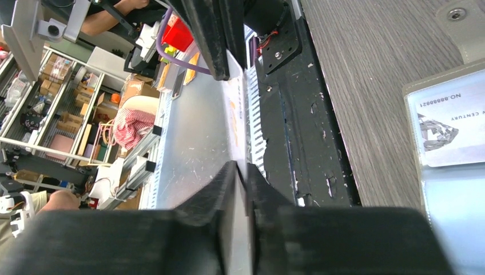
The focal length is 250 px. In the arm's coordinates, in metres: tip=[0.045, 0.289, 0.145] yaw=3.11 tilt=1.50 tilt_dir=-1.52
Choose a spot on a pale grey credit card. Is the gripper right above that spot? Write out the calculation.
Pale grey credit card: pixel (450, 111)
Where the gripper would land: (352, 210)
Error right in the picture ≈ 0.098 m
Error up in the picture ≈ 0.047 m
Picture right, in the arm's axes = (cos(yaw), sin(yaw)) = (cos(3.11), sin(3.11)) = (-1.000, 0.032)
Picture up, in the arm's axes = (-sin(yaw), cos(yaw)) = (-0.032, -1.000)
Move = error right * picture right + error up * picture up = 0.098 * (-1.000, 0.032) + 0.047 * (-0.032, -1.000) = (-0.100, -0.044) m
Target = tip + move = (0.045, 0.289) + (-0.100, -0.044) = (-0.055, 0.245) m
Length of the move = sqrt((-0.100)^2 + (-0.044)^2) = 0.109 m
Lined up (within 0.02 m)? 0.109 >= 0.02, so no
